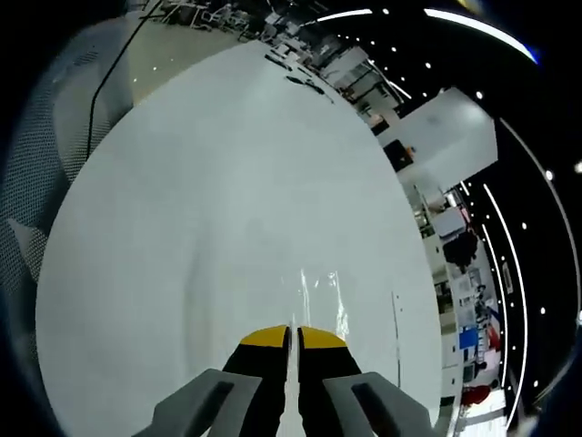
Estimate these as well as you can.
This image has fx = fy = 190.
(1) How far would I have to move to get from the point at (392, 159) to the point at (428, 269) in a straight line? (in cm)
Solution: 203.8 cm.
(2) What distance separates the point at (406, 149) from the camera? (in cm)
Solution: 214.1 cm.
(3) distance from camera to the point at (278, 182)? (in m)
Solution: 0.285 m.
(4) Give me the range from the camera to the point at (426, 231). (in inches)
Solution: 88.6 in.
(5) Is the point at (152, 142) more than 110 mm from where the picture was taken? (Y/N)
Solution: Y.
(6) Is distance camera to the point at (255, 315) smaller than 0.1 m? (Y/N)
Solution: N.
